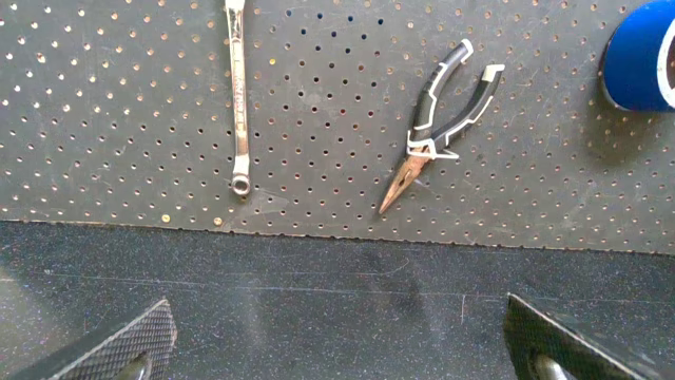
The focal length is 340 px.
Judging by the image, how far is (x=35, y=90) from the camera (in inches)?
11.75

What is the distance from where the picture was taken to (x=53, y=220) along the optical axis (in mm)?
343

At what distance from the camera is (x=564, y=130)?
32.7cm

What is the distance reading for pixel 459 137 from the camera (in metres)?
0.328

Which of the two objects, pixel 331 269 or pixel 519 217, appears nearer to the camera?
pixel 331 269

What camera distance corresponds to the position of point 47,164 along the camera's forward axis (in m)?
0.323

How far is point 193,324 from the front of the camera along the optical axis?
26.0 cm

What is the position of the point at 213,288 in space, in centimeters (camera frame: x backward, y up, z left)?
(-29.1, -8.3, 10.0)

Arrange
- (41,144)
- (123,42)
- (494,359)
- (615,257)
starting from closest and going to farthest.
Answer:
(494,359) → (123,42) → (41,144) → (615,257)

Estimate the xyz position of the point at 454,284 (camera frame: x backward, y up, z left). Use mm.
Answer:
(-317, -87, -115)

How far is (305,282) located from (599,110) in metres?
0.320

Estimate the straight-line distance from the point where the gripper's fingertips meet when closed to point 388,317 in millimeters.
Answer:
201

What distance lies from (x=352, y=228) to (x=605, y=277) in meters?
0.259

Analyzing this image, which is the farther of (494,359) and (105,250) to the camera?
(105,250)

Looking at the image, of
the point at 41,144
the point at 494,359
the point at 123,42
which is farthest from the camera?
the point at 41,144

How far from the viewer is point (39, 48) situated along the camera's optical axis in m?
0.286

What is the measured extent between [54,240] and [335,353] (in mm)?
287

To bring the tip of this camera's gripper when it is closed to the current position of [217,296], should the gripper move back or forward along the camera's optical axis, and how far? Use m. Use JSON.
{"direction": "forward", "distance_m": 0.188}

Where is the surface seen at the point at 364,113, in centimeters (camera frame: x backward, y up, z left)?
(-31.6, 7.1, -3.2)

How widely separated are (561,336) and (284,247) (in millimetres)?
292

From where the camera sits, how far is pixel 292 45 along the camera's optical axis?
0.963ft

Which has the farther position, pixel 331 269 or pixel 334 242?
pixel 334 242

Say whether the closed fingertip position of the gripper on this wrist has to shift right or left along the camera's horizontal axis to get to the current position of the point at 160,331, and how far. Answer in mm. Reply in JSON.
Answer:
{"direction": "left", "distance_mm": 47}

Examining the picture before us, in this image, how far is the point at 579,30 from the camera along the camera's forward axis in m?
0.296

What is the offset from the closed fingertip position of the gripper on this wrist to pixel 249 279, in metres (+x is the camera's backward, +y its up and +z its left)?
(-0.207, -0.043, 0.072)

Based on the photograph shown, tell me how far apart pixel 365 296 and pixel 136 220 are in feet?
0.792

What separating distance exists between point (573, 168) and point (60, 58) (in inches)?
19.13
